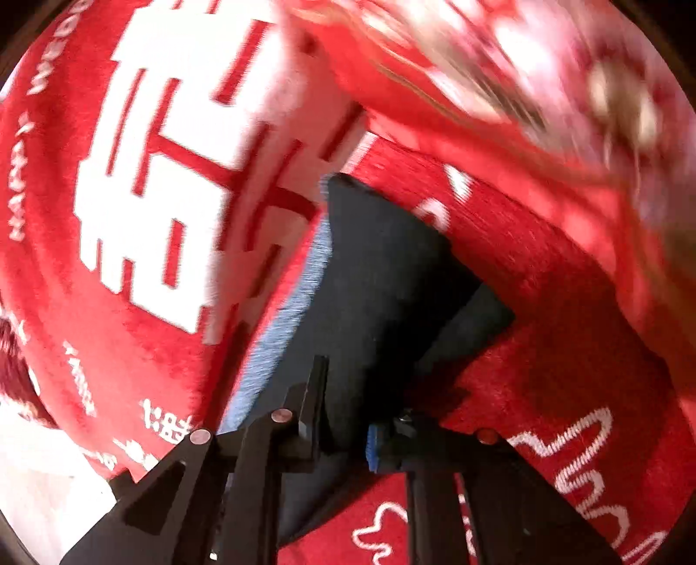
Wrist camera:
Quick check: how far is the point at (443,353) from the point at (292,189)?
Options: 18.4cm | 33.4cm
=> 18.4cm
Please tell me whether the point at (217,216) or the point at (443,353) is farther from the camera.
Options: the point at (217,216) | the point at (443,353)
=> the point at (217,216)
From the camera's point of view, is the point at (292,189) or the point at (562,248) farther away?
Options: the point at (562,248) | the point at (292,189)
=> the point at (292,189)
